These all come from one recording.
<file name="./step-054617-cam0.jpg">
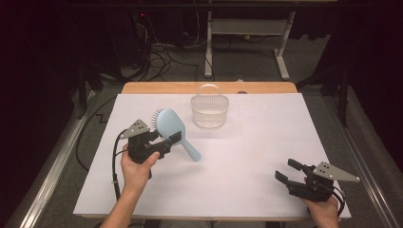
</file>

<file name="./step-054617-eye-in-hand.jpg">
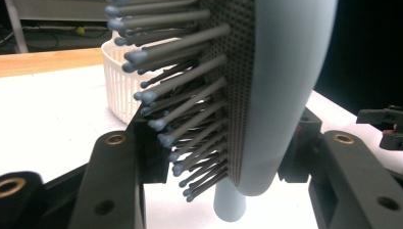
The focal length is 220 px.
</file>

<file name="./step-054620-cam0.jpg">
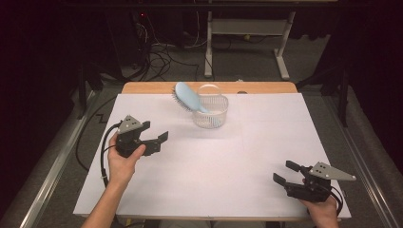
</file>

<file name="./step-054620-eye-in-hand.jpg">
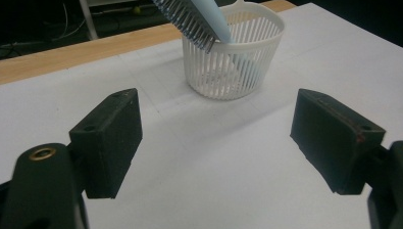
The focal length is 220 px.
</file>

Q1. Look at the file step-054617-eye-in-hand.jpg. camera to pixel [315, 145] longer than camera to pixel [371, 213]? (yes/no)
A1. yes

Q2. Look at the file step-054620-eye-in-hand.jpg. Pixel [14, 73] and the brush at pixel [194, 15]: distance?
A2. Roughly 33.3 centimetres in a straight line.

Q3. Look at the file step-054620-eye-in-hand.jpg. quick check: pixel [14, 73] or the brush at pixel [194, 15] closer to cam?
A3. The brush at pixel [194, 15] is closer to the camera.

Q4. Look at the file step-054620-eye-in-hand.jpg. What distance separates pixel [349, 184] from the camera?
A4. Approximately 7.7 centimetres.

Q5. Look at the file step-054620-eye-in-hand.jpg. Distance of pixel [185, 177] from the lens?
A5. It's about 23.7 centimetres away.

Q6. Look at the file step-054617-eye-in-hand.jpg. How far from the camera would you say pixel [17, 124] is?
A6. Its depth is about 26.3 centimetres.

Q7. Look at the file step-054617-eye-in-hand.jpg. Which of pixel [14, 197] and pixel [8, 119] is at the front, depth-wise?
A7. Pretty sure it's pixel [14, 197].

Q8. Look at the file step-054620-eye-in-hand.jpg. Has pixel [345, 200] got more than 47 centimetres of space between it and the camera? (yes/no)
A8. no

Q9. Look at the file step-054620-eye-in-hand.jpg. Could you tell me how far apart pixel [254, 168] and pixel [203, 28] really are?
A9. Around 16.0 centimetres.

